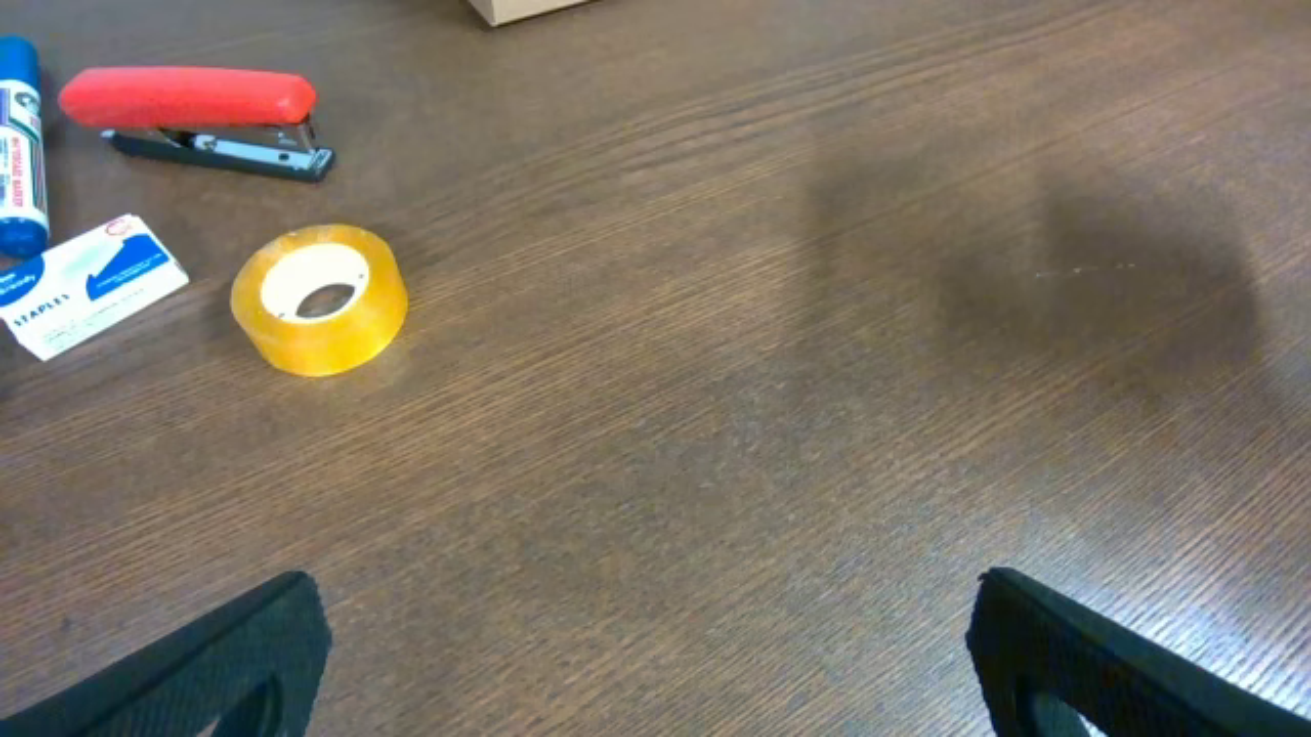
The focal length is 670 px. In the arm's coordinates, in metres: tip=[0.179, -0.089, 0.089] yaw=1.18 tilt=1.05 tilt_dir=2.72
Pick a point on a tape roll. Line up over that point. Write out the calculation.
Tape roll: pixel (320, 256)
Going straight down, the gripper lands at: (630, 703)
Error right in the picture ≈ -0.117 m
Error up in the picture ≈ 0.142 m
Picture right, in the arm's axes = (cos(yaw), sin(yaw)) = (cos(1.18), sin(1.18)) = (0.381, 0.925)
Picture up, in the arm's axes = (-sin(yaw), cos(yaw)) = (-0.925, 0.381)
Move = error right · picture right + error up · picture up = -0.117 · (0.381, 0.925) + 0.142 · (-0.925, 0.381) = (-0.176, -0.054) m
Goal = tip + move = (0.179, -0.089) + (-0.176, -0.054) = (0.003, -0.143) m
Length of the move = √((-0.176)² + (-0.054)²) = 0.184 m
Lined up to begin with (within 0.02 m)? 0.184 ≥ 0.02, so no
